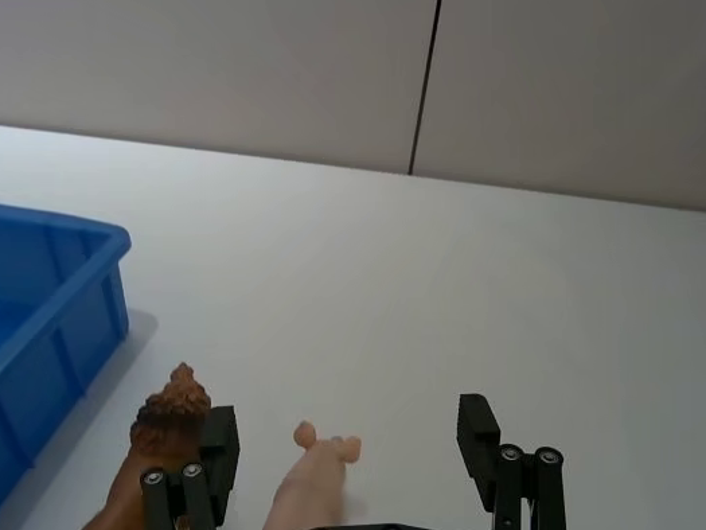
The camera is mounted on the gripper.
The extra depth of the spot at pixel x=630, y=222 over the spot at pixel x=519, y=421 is 21.5 cm.
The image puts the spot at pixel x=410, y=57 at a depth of 51.0 cm.
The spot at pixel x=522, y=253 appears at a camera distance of 46.6 cm.
